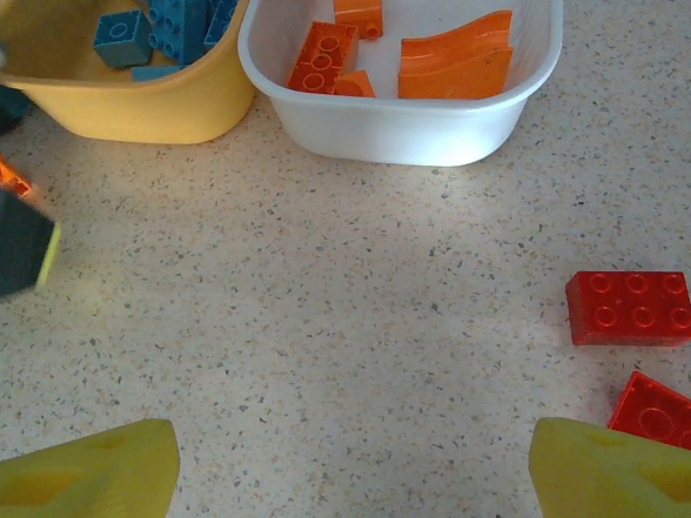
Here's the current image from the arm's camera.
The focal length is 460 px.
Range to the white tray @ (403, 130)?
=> 0.23 metres
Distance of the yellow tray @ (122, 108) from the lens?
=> 0.26 metres
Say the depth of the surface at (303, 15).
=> 0.31 metres
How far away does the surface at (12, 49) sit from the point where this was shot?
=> 0.29 metres
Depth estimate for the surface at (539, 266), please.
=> 0.24 metres
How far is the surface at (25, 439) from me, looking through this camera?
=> 0.24 metres
